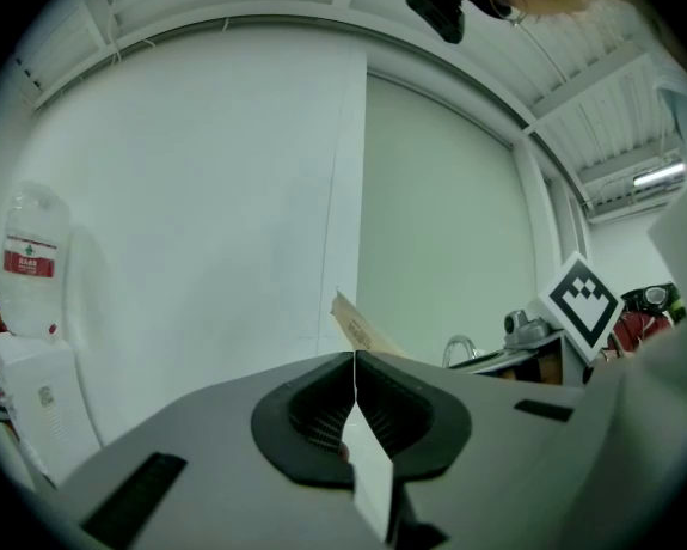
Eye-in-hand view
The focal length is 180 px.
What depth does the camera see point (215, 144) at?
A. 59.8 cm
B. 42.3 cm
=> B. 42.3 cm
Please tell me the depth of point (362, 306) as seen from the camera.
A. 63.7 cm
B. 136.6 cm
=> A. 63.7 cm
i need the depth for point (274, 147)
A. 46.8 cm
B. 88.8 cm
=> A. 46.8 cm
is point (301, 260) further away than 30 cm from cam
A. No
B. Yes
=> B. Yes
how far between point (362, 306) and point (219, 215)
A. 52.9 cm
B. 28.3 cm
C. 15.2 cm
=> A. 52.9 cm
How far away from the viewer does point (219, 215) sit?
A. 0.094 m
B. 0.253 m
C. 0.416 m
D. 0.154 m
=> C. 0.416 m
